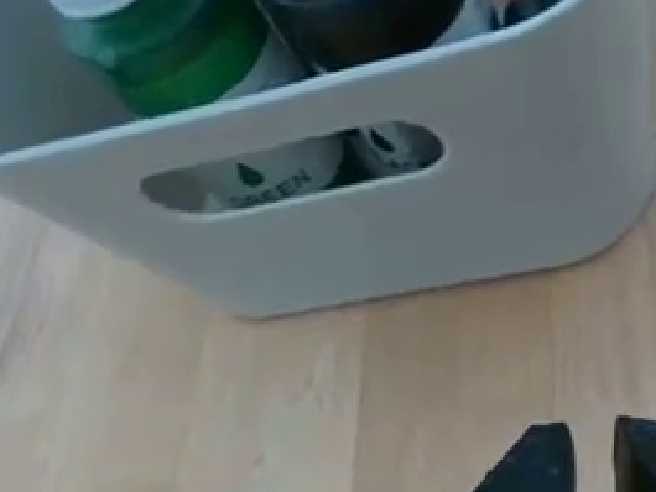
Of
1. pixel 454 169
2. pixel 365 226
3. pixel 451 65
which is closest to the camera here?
pixel 451 65

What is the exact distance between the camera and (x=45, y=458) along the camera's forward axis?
0.229 metres

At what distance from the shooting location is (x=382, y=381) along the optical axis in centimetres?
19.3

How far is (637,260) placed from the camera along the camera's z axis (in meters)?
0.177

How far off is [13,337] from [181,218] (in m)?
0.114

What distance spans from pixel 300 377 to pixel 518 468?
12.4cm

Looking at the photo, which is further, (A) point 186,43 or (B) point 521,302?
(B) point 521,302

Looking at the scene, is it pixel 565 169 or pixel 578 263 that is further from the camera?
pixel 578 263

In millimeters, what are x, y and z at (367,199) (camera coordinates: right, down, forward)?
(8, -9, 158)

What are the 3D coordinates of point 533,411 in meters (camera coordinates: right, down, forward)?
(0.045, 0.037, 0.171)

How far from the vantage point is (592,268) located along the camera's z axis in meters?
0.182

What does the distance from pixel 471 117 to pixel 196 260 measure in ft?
0.256

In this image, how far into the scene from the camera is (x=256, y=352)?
21.5cm

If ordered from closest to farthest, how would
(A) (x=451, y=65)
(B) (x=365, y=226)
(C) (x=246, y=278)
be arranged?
(A) (x=451, y=65)
(B) (x=365, y=226)
(C) (x=246, y=278)

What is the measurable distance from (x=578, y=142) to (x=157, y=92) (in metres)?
0.080

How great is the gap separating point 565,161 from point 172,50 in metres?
0.075

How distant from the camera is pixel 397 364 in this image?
0.194 metres

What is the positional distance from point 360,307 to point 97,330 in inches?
3.21

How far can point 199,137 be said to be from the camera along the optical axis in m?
0.143

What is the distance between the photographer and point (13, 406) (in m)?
0.245

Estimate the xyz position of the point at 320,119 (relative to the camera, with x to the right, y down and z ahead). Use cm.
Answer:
(-0.1, -2.0, 13.6)

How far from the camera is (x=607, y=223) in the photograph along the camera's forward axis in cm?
17.0

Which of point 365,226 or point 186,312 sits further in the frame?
point 186,312
